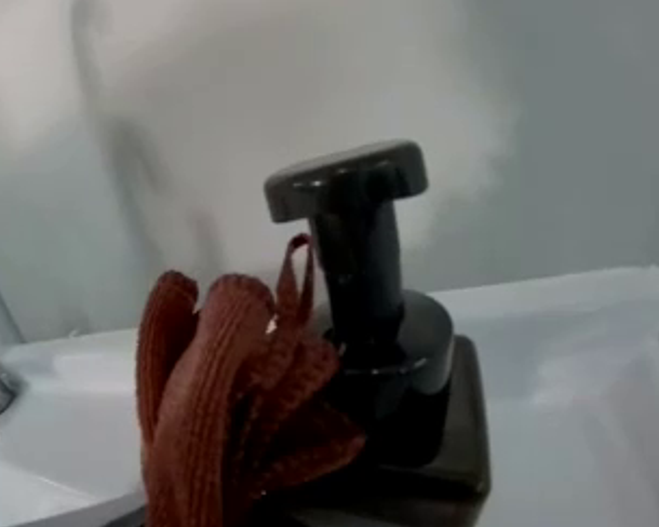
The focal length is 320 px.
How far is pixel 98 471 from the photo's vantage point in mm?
132

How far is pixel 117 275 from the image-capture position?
1.167 feet

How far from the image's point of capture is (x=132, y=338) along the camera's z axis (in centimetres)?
19.9

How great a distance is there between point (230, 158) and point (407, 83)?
0.174 meters

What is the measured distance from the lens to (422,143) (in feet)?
1.013

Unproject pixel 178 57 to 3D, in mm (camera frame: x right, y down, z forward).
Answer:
(-126, -207, 278)

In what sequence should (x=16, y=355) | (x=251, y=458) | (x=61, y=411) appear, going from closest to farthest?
(x=251, y=458)
(x=61, y=411)
(x=16, y=355)

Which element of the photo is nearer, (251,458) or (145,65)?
(251,458)

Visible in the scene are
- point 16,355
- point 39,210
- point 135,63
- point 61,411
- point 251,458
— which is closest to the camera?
point 251,458

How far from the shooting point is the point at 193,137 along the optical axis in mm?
305

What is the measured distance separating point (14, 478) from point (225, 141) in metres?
0.352

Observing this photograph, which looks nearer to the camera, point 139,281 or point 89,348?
point 89,348

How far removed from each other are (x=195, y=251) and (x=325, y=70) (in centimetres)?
22.3

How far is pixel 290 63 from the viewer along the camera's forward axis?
0.285 m

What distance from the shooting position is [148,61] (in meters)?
0.277

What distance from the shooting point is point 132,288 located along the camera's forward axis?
1.187 feet

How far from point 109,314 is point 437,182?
424 mm

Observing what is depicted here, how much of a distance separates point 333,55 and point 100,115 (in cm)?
24.4

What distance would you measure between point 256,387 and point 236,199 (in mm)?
280

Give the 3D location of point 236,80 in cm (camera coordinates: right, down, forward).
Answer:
(-7.4, -17.3, 28.9)

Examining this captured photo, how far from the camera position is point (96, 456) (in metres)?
0.142

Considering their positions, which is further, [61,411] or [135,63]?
[135,63]

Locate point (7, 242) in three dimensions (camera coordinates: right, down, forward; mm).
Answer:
(-472, -59, 341)
